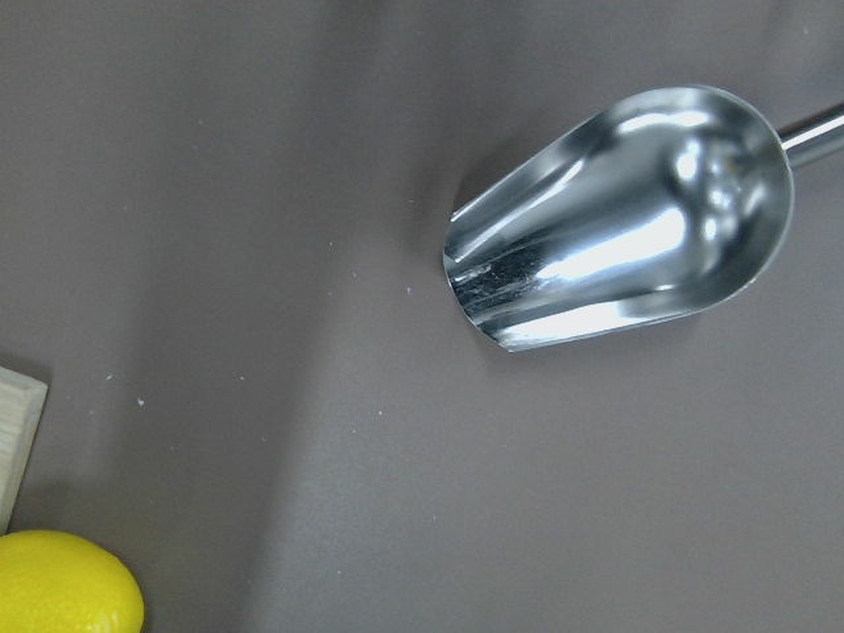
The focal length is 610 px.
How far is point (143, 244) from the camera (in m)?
0.293
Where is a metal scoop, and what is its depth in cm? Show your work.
Location: (652, 211)
Edge pixels: (443, 259), (791, 172)
Span in pixels = √((791 - 443)² + (259 - 172)²) = 359 px
Actual span ≈ 15.5 cm
Distance = focal length × actual span / span in pixels = 610 × 15.5 / 359 = 26.3 cm
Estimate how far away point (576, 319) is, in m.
0.282
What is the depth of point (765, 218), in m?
0.266
